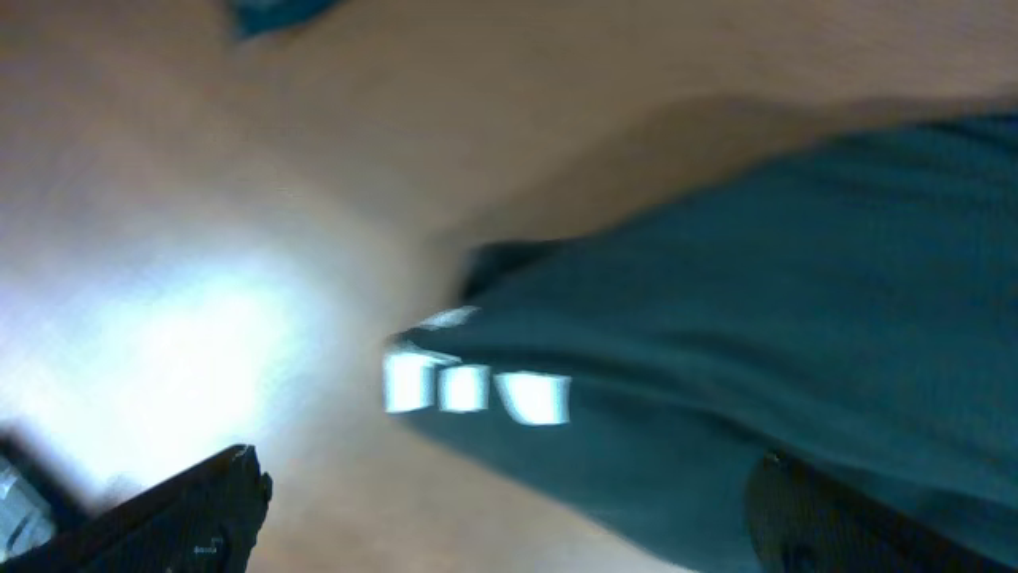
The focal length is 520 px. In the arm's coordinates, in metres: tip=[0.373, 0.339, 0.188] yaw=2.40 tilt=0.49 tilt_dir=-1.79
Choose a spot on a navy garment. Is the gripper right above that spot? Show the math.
Navy garment: pixel (783, 317)
Spot straight below the gripper: (590, 359)
Offset right in the picture ≈ 0.080 m
Offset up in the picture ≈ 0.022 m
Picture right, in the arm's axes = (cos(yaw), sin(yaw)) = (cos(2.40), sin(2.40)) = (-0.737, 0.675)
Picture up, in the arm's axes = (-sin(yaw), cos(yaw)) = (-0.675, -0.737)
Move = offset right × picture right + offset up × picture up = 0.080 × (-0.737, 0.675) + 0.022 × (-0.675, -0.737) = (-0.074, 0.038) m
New position = tip + move = (0.373, 0.339) + (-0.074, 0.038) = (0.299, 0.377) m
Distance to move = √((-0.074)² + 0.038²) = 0.083 m
Lined up (within 0.02 m)? 0.083 ≥ 0.02, so no
